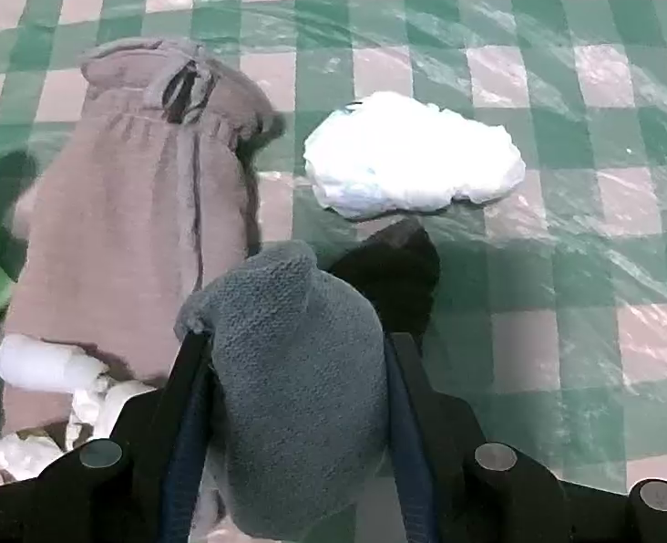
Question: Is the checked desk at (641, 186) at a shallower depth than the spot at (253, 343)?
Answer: no

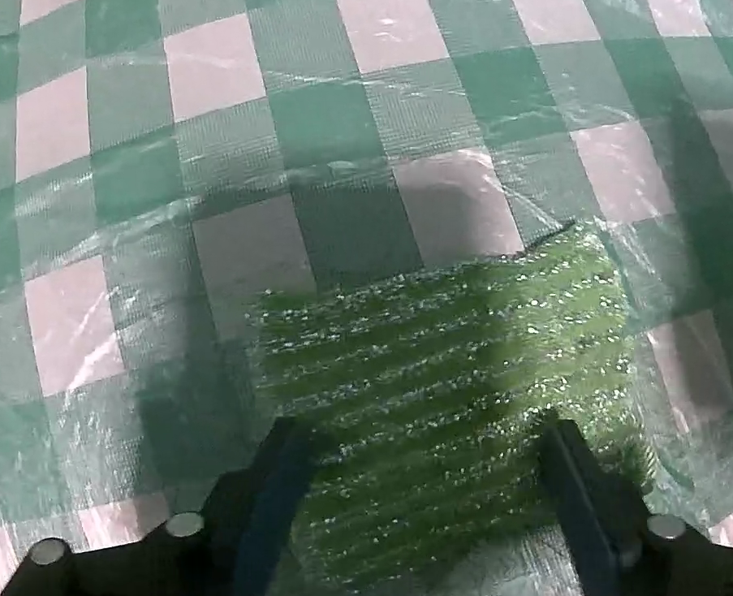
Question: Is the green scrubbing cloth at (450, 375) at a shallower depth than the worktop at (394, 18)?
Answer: yes

